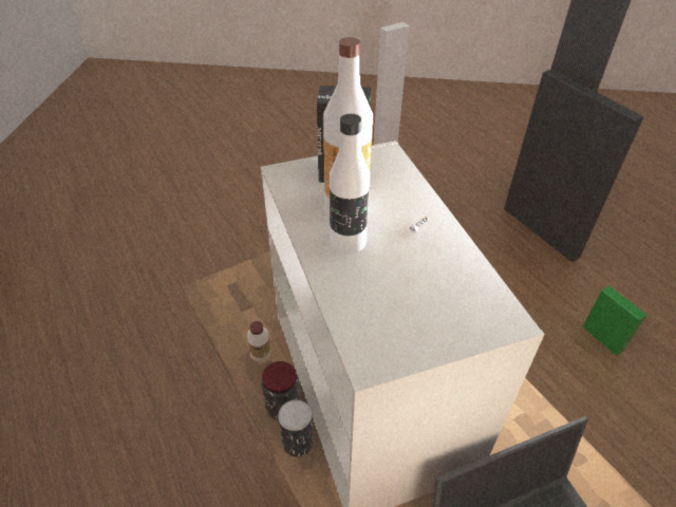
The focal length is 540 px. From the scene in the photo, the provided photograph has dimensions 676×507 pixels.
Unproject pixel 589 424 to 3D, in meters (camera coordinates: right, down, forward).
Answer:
(0.961, 0.651, 2.057)

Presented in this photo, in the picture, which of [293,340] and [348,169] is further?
[293,340]

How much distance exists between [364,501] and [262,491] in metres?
1.016

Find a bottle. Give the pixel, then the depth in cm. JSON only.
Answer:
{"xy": [349, 189], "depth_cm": 78.9}

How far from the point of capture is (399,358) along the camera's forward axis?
2.419ft

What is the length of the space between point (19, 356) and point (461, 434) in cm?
205.0

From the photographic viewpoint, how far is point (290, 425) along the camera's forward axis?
3.415 feet

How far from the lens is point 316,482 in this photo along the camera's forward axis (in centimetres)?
108.5

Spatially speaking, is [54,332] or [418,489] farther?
[54,332]

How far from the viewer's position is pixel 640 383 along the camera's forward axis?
85.96 inches

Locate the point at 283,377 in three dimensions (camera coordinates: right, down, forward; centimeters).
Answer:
(-11.2, 25.6, 111.2)

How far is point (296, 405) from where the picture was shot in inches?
42.19

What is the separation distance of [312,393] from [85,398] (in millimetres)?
1325

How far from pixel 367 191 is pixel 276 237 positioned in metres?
0.372

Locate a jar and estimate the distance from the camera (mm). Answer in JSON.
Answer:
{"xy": [279, 387], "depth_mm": 1096}

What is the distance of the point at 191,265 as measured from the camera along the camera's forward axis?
2644 mm

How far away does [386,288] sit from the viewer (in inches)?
32.60

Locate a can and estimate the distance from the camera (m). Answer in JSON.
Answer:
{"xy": [296, 428], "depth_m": 1.038}

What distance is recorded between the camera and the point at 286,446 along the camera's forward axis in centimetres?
109.6

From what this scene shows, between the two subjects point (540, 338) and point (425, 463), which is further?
point (425, 463)
